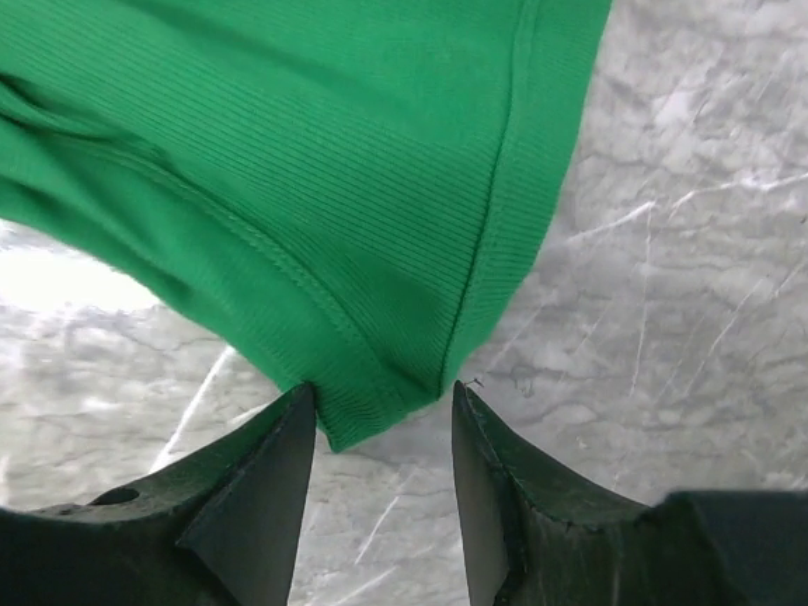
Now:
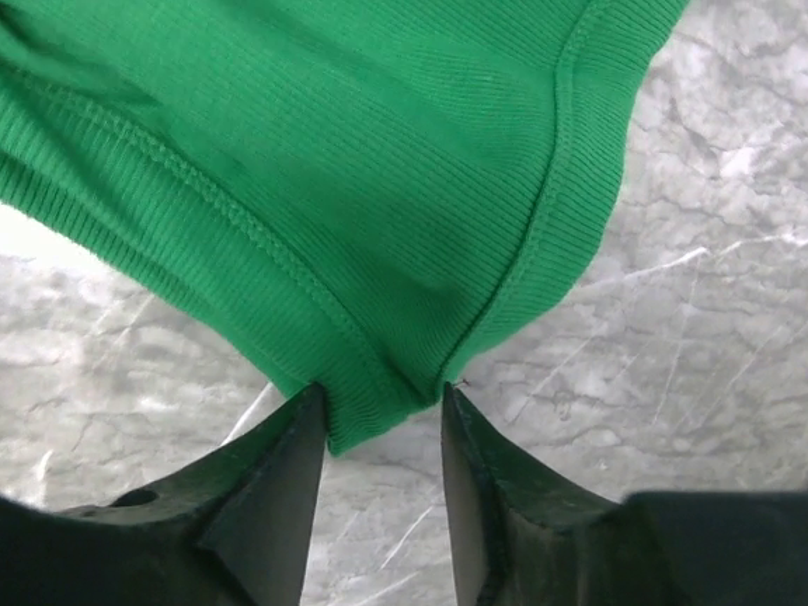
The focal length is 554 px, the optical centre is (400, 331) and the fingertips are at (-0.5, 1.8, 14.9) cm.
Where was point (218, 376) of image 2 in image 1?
[156, 372]
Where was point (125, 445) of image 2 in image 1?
[77, 445]
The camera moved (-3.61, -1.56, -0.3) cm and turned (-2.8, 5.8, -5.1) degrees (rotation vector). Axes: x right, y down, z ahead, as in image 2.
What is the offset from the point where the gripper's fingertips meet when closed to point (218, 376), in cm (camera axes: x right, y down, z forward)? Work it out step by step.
In image 1: (156, 372)
Lens distortion: small
With the camera's turn undone = (156, 372) rotated by (2.8, -5.8, 5.1) degrees = (85, 321)
Disparity in x = 85 − 218 = -133 px
Pixels from centre = 85 − 400 = -315 px
Depth = (focal length × move right − pixels from centre × move ahead) / disparity = (554 × (-3.61) − (-315) × (-0.3)) / (-133) = (-1999.94 − 94.5) / (-133) = -2094.44 / (-133) = 15.7 cm
Right of the camera = (x − centre x) × depth / focal length = (218 − 400) × 15.7 / 554 = -5.2 cm
Down from the camera = (y − centre y) × depth / focal length = (376 − 331) × 15.7 / 554 = 1.3 cm
Offset = (right, down, depth) − fingertips = (-5.2, 1.3, 15.7) − (-0.5, 1.8, 14.9) = (-4.7, -0.5, 0.8) cm
Is that point where the fingertips would close? maybe
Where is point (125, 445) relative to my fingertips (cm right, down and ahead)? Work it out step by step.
In image 1: (77, 445)
Lens distortion: small
With the camera's turn undone = (77, 445) rotated by (2.8, -5.8, 5.1) degrees = (-9, 390)
Disparity in x = -9 − 125 = -134 px
Pixels from centre = -9 − 400 = -409 px
Depth = (focal length × move right − pixels from centre × move ahead) / disparity = (554 × (-3.61) − (-409) × (-0.3)) / (-134) = (-1999.94 − 122.7) / (-134) = -2122.64 / (-134) = 15.8 cm
Right of the camera = (x − centre x) × depth / focal length = (125 − 400) × 15.8 / 554 = -7.8 cm
Down from the camera = (y − centre y) × depth / focal length = (445 − 331) × 15.8 / 554 = 3.3 cm
Offset = (right, down, depth) − fingertips = (-7.8, 3.3, 15.8) − (-0.5, 1.8, 14.9) = (-7.3, 1.5, 0.9) cm
Is that point where the fingertips would close? no
